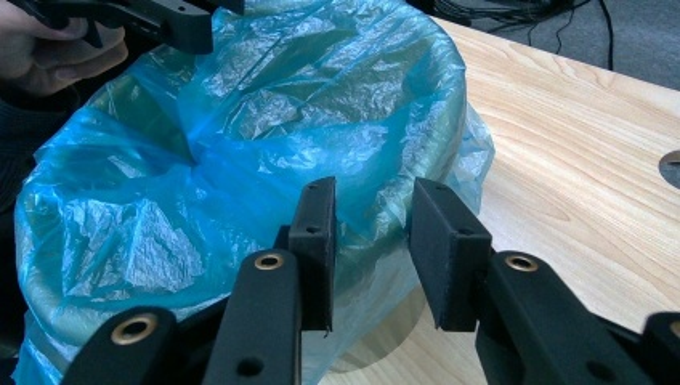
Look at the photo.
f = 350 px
**Question:** Looking at this photo, is the spot at (265, 278) farther from the camera than the spot at (403, 36)?
**Answer:** Nope

**Question:** In three-dimensional space, how far apart are the spot at (157, 55) and the spot at (565, 55) (mm)? A rough figure will do. Say it as you would aloud.
**Answer:** One thousand four hundred sixty-nine millimetres

**Question:** Along the viewing direction, how far away is the spot at (602, 143) (mm)? A rough figure will do. Say it as you would aloud.
**Answer:** Three hundred twenty-six millimetres

